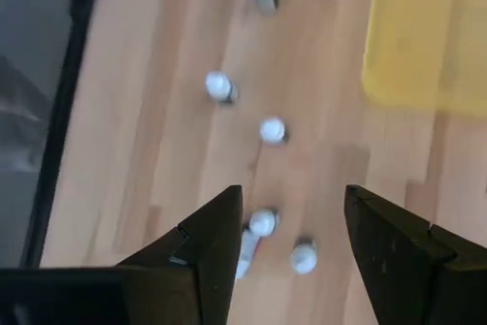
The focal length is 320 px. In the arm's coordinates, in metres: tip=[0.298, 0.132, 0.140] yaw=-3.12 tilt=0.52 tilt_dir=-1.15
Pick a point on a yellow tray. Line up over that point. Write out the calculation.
Yellow tray: pixel (475, 35)
Spot straight below the gripper: (322, 192)
Offset right in the image ≈ 0.122 m
Offset up in the image ≈ 0.123 m
Image right, in the arm's axes = (cos(yaw), sin(yaw)) = (cos(-3.12), sin(-3.12)) = (-1.000, -0.022)
Image up, in the arm's axes = (-sin(yaw), cos(yaw)) = (0.022, -1.000)
Move = offset right · image right + offset up · image up = 0.122 · (-1.000, -0.022) + 0.123 · (0.022, -1.000) = (-0.119, -0.126) m
Target = tip + move = (0.298, 0.132) + (-0.119, -0.126) = (0.179, 0.006) m
Length of the move = √((-0.119)² + (-0.126)²) = 0.173 m
Lined up before moving (within 0.02 m)? 0.173 ≥ 0.02, so no
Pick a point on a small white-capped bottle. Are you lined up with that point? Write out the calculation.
Small white-capped bottle: pixel (220, 87)
Spot straight below the gripper: (322, 192)
Offset right in the image ≈ -0.070 m
Offset up in the image ≈ 0.078 m
Image right, in the arm's axes = (cos(yaw), sin(yaw)) = (cos(-3.12), sin(-3.12)) = (-1.000, -0.022)
Image up, in the arm's axes = (-sin(yaw), cos(yaw)) = (0.022, -1.000)
Move = offset right · image right + offset up · image up = -0.070 · (-1.000, -0.022) + 0.078 · (0.022, -1.000) = (0.072, -0.076) m
Target = tip + move = (0.298, 0.132) + (0.072, -0.076) = (0.370, 0.056) m
Length of the move = √(0.072² + (-0.076)²) = 0.105 m
Lined up (within 0.02 m)? 0.105 ≥ 0.02, so no
